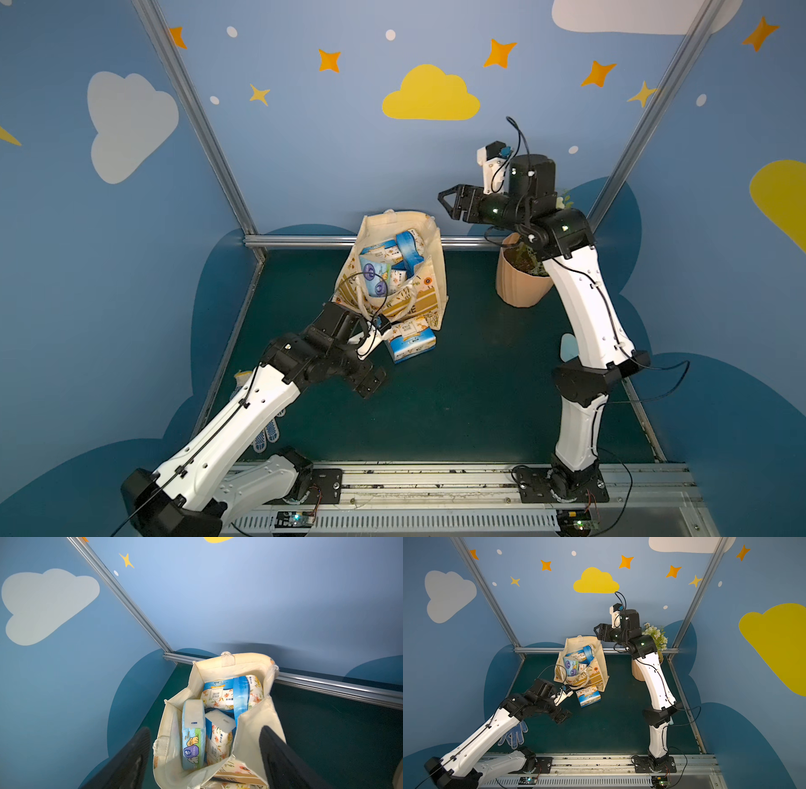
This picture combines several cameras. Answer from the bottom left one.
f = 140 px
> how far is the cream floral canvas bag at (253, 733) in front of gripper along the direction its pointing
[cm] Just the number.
12.6
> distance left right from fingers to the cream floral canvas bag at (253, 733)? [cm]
10.2 to the right
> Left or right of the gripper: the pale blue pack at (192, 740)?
left
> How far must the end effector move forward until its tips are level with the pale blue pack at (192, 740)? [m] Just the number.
0.161
